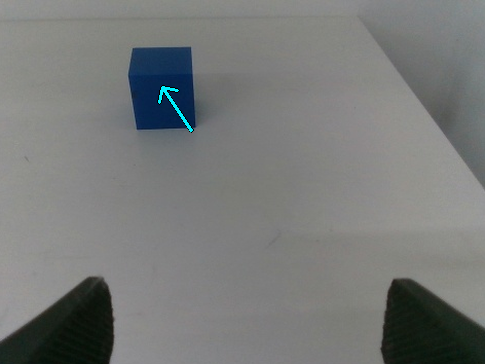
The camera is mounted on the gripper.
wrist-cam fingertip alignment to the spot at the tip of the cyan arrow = left by 5.7 cm, up by 1.8 cm
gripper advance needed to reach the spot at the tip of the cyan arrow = 27.4 cm
